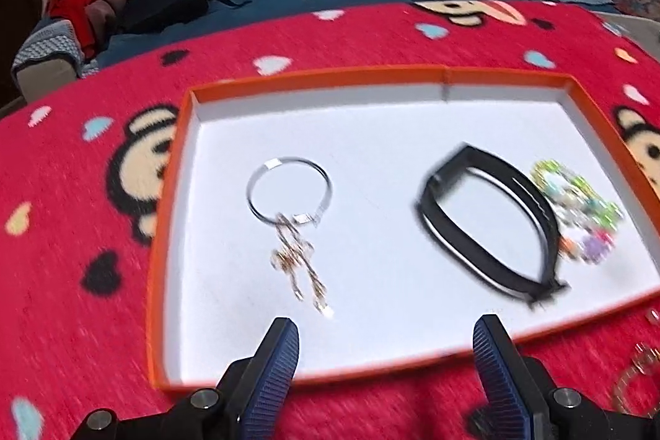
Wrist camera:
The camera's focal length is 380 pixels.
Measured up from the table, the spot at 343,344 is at 0.0 cm.
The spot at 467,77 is 2.2 cm above the table.
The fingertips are 5.0 cm off the table.
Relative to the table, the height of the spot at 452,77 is 2.2 cm.
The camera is 17.7 cm above the table.
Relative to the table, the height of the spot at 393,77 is 2.3 cm.
